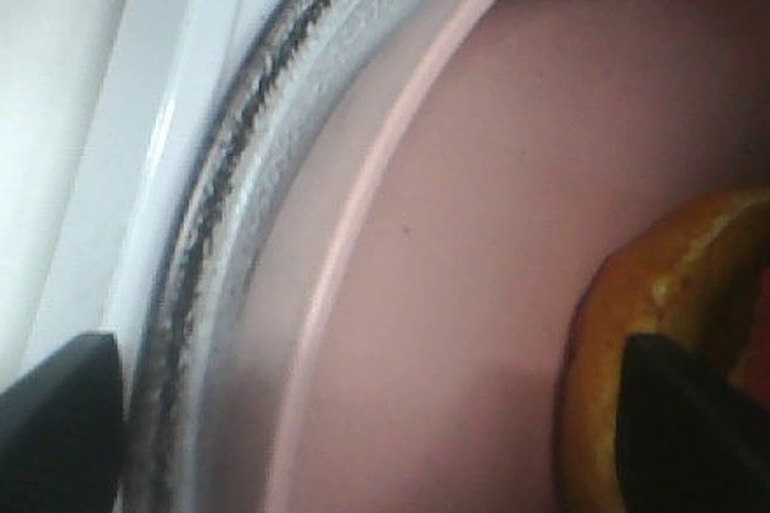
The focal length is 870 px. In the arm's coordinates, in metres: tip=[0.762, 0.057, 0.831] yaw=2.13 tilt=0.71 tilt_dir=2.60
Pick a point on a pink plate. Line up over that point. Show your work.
Pink plate: at (515, 272)
Spot straight below the gripper: (265, 348)
Gap right in the picture ≈ 0.061 m
Gap up in the picture ≈ 0.005 m
Picture right, in the arm's axes = (cos(yaw), sin(yaw)) = (cos(2.13), sin(2.13)) = (-0.531, 0.848)
Picture up, in the arm's axes = (-sin(yaw), cos(yaw)) = (-0.848, -0.531)
Move = gap right × picture right + gap up × picture up = 0.061 × (-0.531, 0.848) + 0.005 × (-0.848, -0.531) = (-0.037, 0.049) m
Target = tip + move = (0.762, 0.057) + (-0.037, 0.049) = (0.725, 0.106) m
Distance to move = √((-0.037)² + 0.049²) = 0.061 m
Lined up to begin with (within 0.02 m)? 0.061 ≥ 0.02, so no
